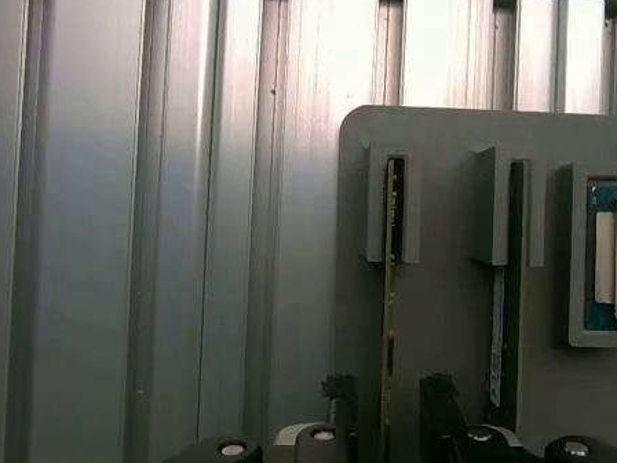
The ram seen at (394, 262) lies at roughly 16.2 cm from the camera.
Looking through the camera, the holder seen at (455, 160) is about 17.5 cm away.
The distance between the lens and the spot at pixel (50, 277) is 19.0 cm.
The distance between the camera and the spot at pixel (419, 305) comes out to 17.7 cm.
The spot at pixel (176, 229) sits 18.8 cm from the camera.
